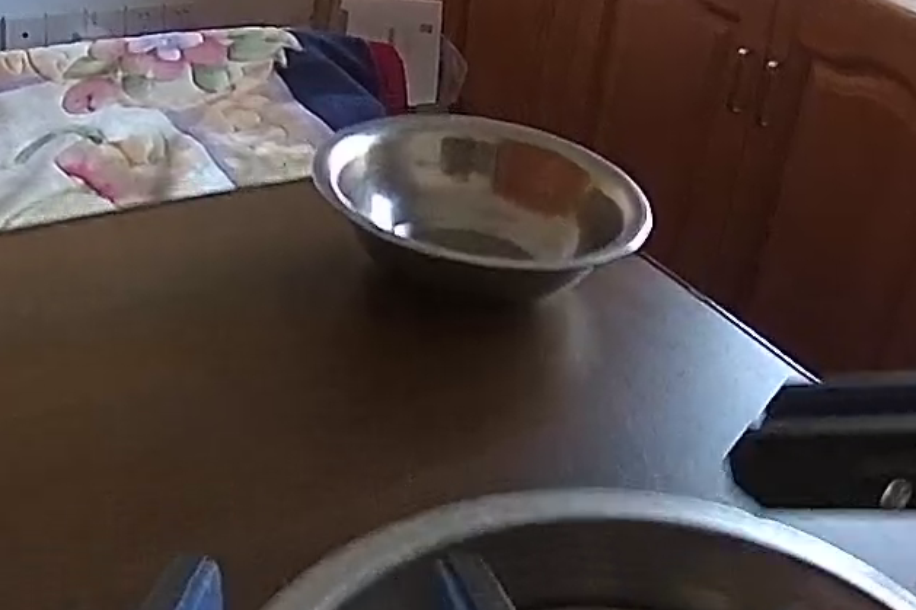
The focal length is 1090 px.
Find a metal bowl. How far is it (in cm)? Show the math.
Pixel: (488, 208)
Opposite edges: (315, 169), (642, 243)
Size in pixels = sqrt((642 - 315)**2 + (243 - 169)**2) = 335 px
Physical size ~ 12.7 cm
Depth = focal length * physical size / size in pixels = 1090 * 12.7 / 335 = 41.3 cm
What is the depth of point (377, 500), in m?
0.315
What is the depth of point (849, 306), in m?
1.308
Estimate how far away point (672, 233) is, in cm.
158.3
